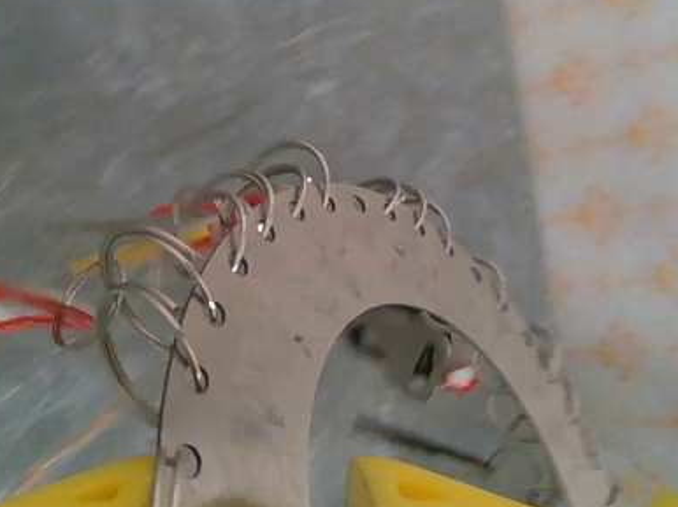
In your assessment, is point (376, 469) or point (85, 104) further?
point (85, 104)

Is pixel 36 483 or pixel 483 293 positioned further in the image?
pixel 36 483

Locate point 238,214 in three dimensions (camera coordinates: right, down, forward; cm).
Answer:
(-1.6, -0.6, 11.1)

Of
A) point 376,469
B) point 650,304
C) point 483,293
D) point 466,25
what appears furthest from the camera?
point 650,304

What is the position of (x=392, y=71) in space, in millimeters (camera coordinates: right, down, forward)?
(36, -125, 475)

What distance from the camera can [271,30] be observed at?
0.364 m

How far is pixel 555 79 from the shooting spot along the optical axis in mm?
746

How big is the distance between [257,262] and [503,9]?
64.3cm

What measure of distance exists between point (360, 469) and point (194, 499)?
0.069 ft

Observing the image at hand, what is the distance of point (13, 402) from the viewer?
21.9 centimetres

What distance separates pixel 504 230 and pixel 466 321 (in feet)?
1.552

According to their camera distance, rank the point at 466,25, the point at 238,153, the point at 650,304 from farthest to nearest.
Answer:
the point at 650,304
the point at 466,25
the point at 238,153

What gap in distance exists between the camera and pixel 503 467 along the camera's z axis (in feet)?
0.586

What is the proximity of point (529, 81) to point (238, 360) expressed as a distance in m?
0.724

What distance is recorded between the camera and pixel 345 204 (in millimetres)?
132

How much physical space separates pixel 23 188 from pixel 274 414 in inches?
6.76

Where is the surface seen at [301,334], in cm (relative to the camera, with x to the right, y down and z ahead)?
(-0.6, 1.3, 11.0)

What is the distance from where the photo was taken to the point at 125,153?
271mm

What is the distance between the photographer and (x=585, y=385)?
764 millimetres

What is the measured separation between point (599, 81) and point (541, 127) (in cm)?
7.0

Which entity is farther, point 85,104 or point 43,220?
point 85,104

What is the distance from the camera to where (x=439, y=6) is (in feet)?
1.825

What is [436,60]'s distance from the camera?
1.771ft
